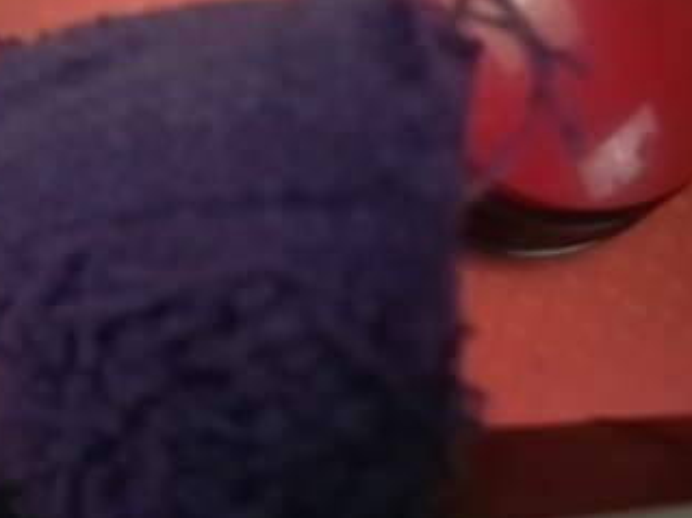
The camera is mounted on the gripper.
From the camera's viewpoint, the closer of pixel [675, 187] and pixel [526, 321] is pixel [675, 187].
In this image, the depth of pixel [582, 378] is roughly 16.9 cm.
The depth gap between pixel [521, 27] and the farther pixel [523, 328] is 3.5 cm.
